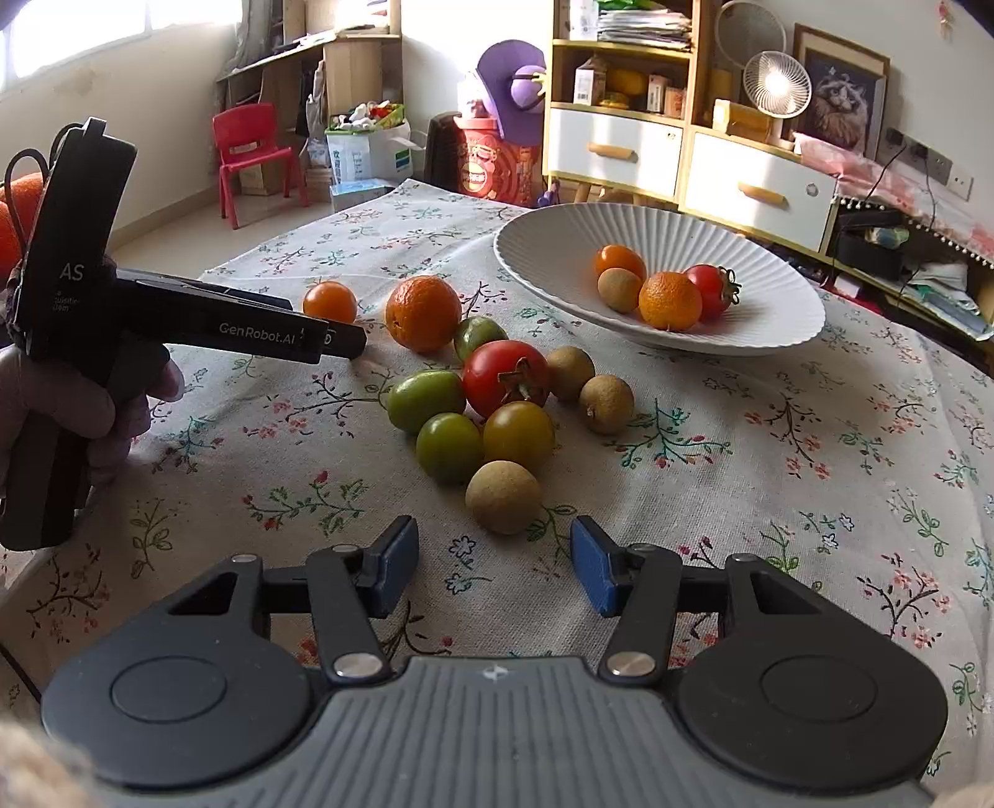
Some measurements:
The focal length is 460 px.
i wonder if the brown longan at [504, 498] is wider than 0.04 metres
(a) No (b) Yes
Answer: a
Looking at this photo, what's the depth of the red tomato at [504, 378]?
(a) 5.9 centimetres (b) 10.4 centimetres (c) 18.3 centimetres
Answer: c
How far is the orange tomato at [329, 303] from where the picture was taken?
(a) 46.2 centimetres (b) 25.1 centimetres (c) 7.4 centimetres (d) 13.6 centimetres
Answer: b
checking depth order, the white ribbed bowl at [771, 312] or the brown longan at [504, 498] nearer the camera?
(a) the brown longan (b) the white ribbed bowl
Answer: a
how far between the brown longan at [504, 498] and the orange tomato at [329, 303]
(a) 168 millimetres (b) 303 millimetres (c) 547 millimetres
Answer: a
